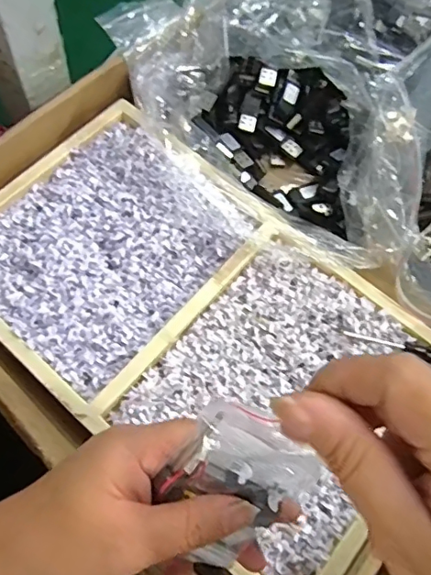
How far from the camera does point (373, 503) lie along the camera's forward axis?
161 millimetres

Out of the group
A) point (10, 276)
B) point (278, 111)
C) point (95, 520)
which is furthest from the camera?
point (278, 111)

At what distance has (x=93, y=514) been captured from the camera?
0.709 feet

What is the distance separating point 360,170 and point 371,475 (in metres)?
0.25

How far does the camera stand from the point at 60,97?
0.37m

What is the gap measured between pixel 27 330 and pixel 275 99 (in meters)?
0.27

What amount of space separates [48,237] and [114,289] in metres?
0.06

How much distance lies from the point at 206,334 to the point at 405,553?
21.2 centimetres

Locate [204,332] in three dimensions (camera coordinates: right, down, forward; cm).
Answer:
(-0.7, 3.0, 35.5)

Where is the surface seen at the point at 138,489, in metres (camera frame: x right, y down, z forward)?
(-0.033, 0.086, 0.228)

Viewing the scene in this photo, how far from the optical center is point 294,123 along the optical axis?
0.42 metres

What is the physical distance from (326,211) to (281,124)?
0.08 m

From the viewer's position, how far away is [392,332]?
354 mm

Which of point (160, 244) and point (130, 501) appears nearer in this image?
point (130, 501)

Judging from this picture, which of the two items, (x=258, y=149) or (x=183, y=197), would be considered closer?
(x=183, y=197)

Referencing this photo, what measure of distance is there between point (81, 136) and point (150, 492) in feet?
0.90

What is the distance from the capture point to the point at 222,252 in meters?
0.37

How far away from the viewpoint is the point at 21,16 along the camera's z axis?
31.3cm

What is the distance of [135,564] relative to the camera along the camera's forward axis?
8.55 inches

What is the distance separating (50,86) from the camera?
373 millimetres

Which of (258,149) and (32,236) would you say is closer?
(32,236)

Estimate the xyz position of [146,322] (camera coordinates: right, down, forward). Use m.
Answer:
(-0.047, 0.023, 0.354)

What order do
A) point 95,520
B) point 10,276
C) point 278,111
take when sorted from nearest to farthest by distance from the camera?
point 95,520 → point 10,276 → point 278,111
